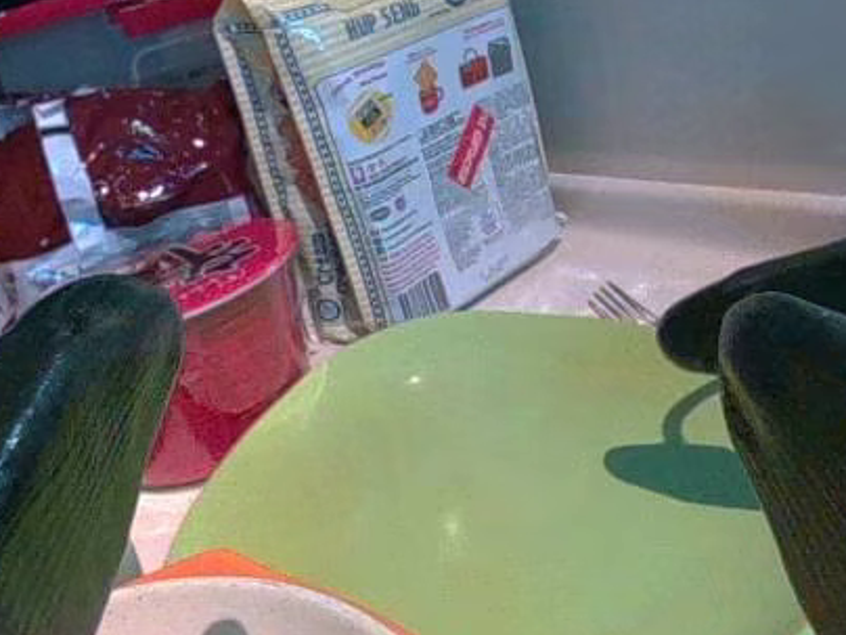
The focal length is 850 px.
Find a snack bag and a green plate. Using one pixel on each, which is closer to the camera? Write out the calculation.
Snack bag: pixel (392, 42), depth: about 41.2 cm
Green plate: pixel (511, 483), depth: about 30.4 cm
Depths: 30.4 < 41.2
Closer: green plate
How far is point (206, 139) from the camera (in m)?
0.457
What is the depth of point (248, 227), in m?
0.433
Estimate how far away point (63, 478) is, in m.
0.070
